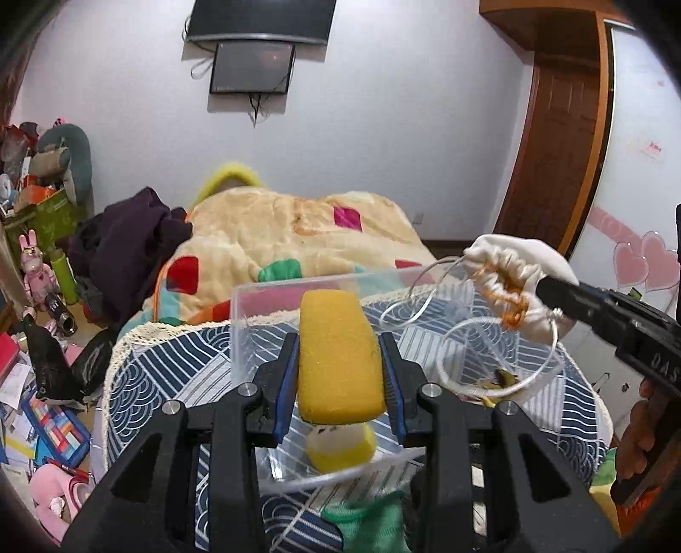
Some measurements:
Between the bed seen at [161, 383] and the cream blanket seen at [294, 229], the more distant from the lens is the cream blanket.
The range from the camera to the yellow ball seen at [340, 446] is 14.1cm.
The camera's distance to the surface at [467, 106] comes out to 143.0cm.
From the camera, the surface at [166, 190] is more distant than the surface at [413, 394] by 109.3cm.
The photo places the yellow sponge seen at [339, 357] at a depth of 10.5cm.
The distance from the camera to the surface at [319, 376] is 9.9cm.
